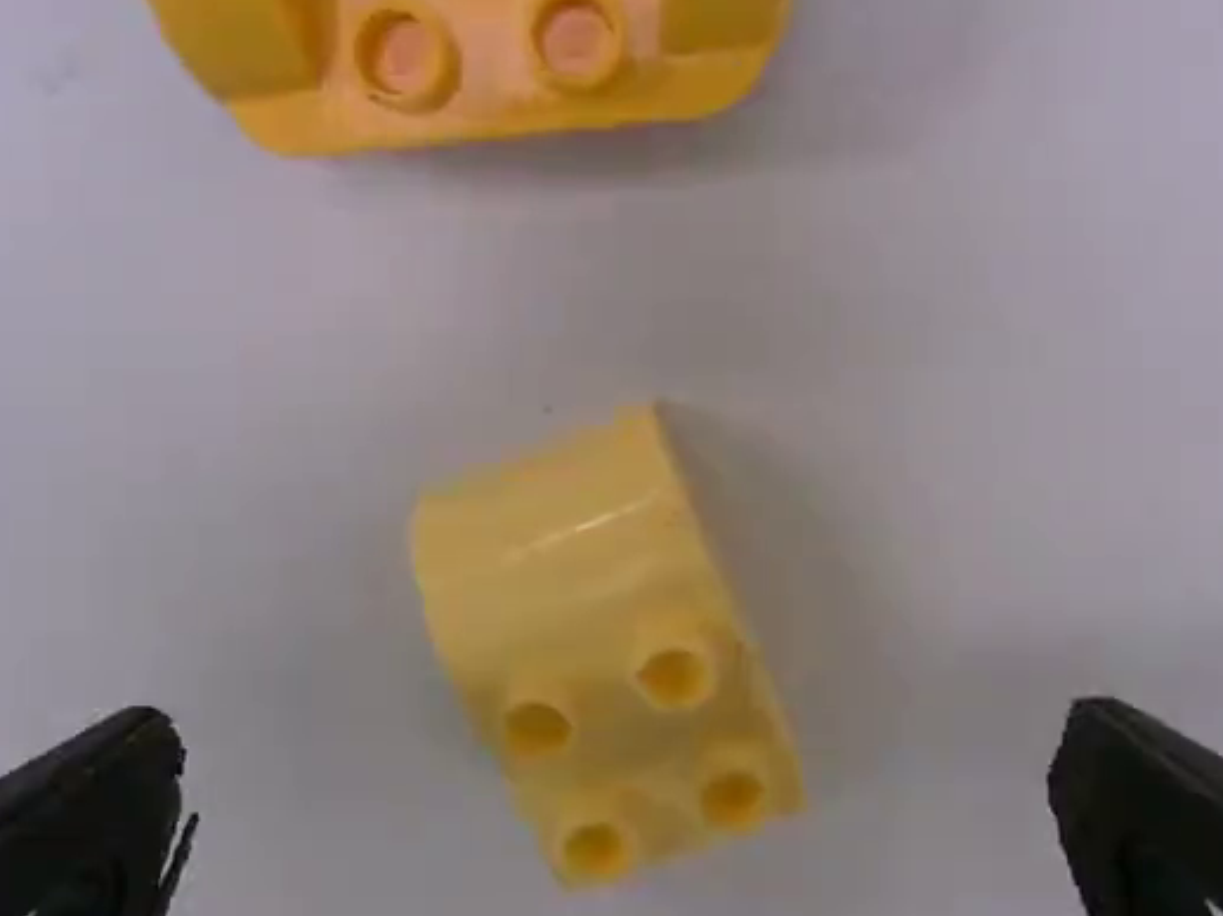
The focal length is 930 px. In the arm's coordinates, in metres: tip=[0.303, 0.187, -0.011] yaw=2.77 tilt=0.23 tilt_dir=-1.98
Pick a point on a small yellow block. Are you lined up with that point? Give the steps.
Small yellow block: pixel (615, 657)
Going straight down, the gripper lands at: (623, 738)
Offset right in the image ~ -0.001 m
Offset up in the image ~ 0.009 m
Image right, in the arm's axes = (cos(yaw), sin(yaw)) = (cos(2.77), sin(2.77)) = (-0.932, 0.363)
Image up, in the arm's axes = (-sin(yaw), cos(yaw)) = (-0.363, -0.932)
Move = offset right * image right + offset up * image up = -0.001 * (-0.932, 0.363) + 0.009 * (-0.363, -0.932) = (-0.002, -0.009) m
Goal = tip + move = (0.303, 0.187) + (-0.002, -0.009) = (0.301, 0.178) m
Distance to move = sqrt((-0.002)**2 + (-0.009)**2) = 0.009 m
Lined up (within 0.02 m)? 0.009 < 0.02, so yes
